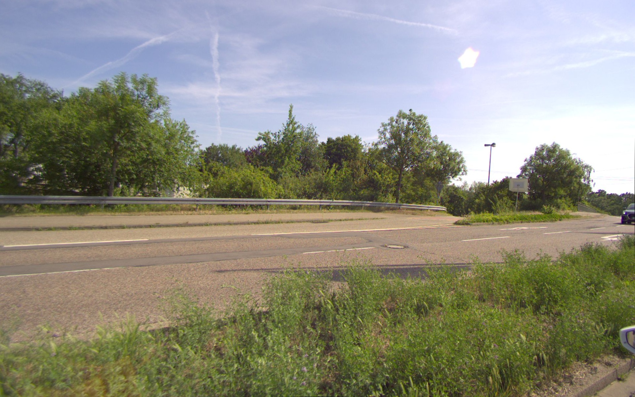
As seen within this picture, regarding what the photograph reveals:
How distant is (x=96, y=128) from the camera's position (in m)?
13.1

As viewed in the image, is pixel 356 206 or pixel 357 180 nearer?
pixel 356 206

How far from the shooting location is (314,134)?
47354 mm

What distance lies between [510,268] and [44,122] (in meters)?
21.8

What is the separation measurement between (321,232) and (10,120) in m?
25.2

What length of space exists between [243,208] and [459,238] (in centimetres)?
1129

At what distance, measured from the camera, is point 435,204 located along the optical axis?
3032 centimetres

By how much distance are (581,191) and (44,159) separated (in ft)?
207

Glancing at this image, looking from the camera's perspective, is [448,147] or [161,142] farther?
[448,147]

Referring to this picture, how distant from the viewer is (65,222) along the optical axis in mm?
11262

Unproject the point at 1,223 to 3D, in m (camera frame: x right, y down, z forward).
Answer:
(-10.30, 0.69, 10.52)

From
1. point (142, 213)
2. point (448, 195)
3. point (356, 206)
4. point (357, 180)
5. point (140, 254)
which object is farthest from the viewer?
point (448, 195)

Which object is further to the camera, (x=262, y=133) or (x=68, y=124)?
(x=262, y=133)

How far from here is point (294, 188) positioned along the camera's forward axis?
23.1m

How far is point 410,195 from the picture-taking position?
109 ft

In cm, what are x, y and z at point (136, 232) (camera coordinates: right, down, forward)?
(-558, 93, 993)

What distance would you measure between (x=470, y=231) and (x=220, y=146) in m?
30.5

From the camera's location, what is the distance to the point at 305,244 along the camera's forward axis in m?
8.44

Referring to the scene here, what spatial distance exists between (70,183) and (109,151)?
23.8ft

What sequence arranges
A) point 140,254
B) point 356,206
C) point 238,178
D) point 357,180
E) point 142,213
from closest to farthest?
point 140,254 < point 142,213 < point 238,178 < point 356,206 < point 357,180

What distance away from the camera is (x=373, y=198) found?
27017 mm

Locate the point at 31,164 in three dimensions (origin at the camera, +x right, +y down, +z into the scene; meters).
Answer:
(-16.71, -2.01, 18.87)

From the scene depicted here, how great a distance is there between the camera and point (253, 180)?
18.8m
